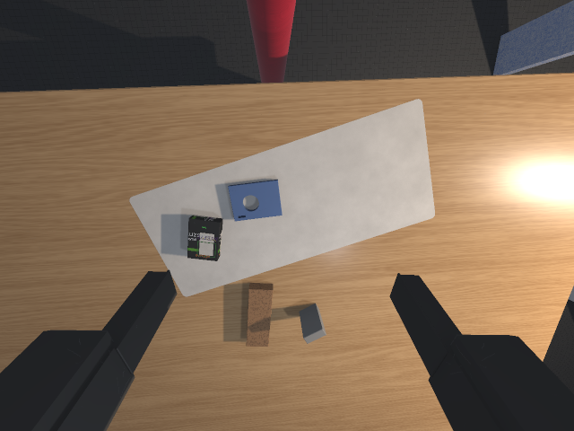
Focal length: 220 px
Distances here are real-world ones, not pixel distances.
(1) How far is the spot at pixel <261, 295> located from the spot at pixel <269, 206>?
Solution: about 18.5 centimeters
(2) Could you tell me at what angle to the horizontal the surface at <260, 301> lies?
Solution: about 0 deg
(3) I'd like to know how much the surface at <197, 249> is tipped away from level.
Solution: about 0 deg
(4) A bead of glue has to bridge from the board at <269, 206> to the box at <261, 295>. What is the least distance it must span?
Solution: about 14.1 centimeters
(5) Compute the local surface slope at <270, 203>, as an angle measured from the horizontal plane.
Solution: about 0 deg
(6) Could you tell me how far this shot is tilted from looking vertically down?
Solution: about 18 deg
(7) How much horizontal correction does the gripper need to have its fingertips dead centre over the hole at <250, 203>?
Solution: about 6.3 centimeters
